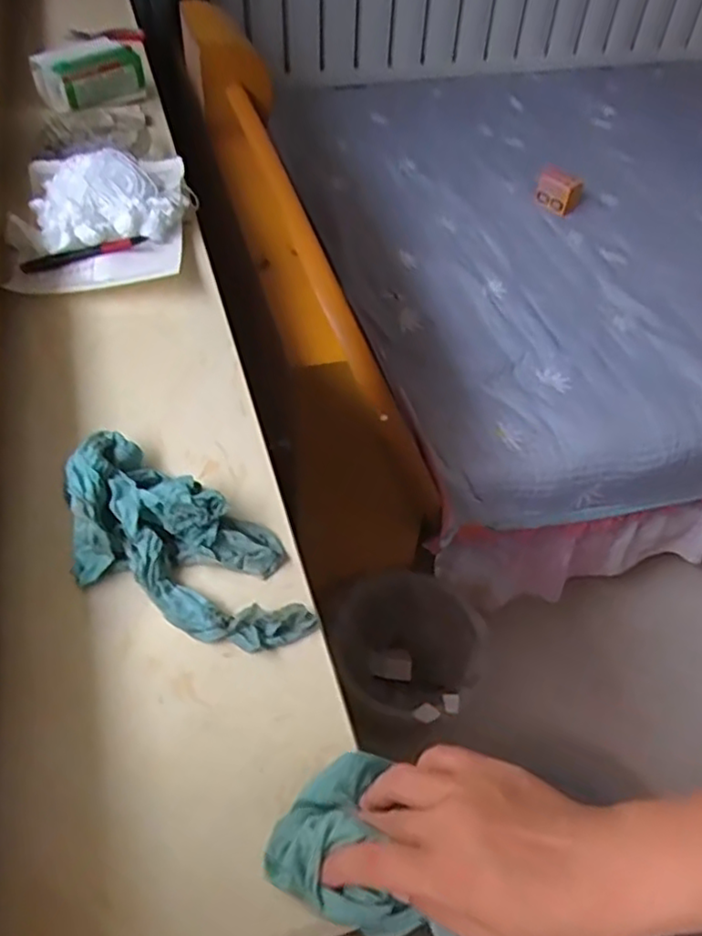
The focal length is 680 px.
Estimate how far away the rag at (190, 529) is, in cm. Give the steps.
Opposite edges: (64, 475), (317, 627)
Physical size ≈ 21.6 cm
Size in the image = sqrt((317 - 64)^2 + (627 - 475)^2) = 295 px
Distance = focal length * physical size / size in the image = 680 * 21.6 / 295 = 49.8 cm
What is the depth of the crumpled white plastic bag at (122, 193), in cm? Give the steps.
Opposite edges: (30, 206), (191, 191)
Physical size ≈ 19.0 cm
Size in the image = sqrt((191 - 30)^2 + (206 - 191)^2) = 162 px
Distance = focal length * physical size / size in the image = 680 * 19.0 / 162 = 79.8 cm
